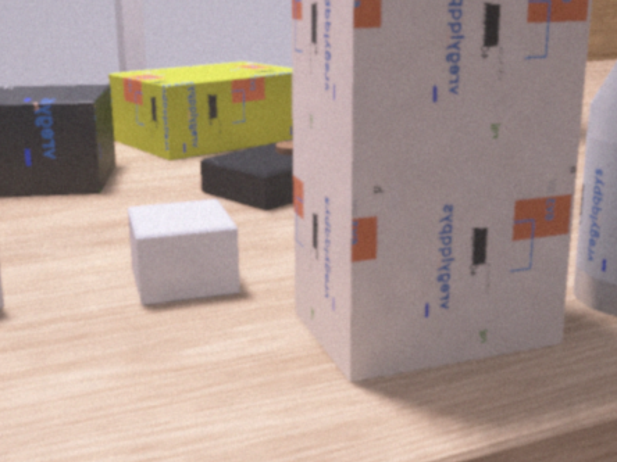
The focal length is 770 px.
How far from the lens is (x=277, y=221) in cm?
48.0

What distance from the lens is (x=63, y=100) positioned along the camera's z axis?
52.4 cm

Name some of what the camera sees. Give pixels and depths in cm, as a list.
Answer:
- block (184,251): 35.7 cm
- box (437,126): 27.2 cm

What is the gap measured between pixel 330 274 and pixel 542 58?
0.112 metres

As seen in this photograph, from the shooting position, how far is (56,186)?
53.5cm

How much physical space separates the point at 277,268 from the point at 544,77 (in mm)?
178

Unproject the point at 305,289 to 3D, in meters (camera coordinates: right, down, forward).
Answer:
(-0.002, 0.025, 0.333)

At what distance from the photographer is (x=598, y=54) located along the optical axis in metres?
1.616

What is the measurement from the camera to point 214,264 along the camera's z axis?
364 mm

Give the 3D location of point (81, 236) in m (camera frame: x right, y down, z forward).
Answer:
(-0.134, 0.003, 0.455)

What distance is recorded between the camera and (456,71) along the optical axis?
0.880ft

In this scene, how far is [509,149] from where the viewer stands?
285mm

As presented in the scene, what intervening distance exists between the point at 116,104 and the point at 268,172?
259 mm

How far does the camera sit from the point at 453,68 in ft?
0.878
